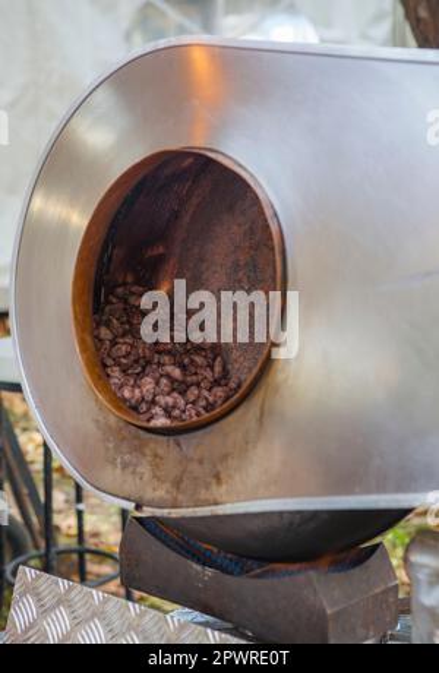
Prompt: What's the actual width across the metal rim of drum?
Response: 0.30 m

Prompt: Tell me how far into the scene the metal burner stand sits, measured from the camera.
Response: 1.28 m

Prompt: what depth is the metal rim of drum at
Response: 1.36 m

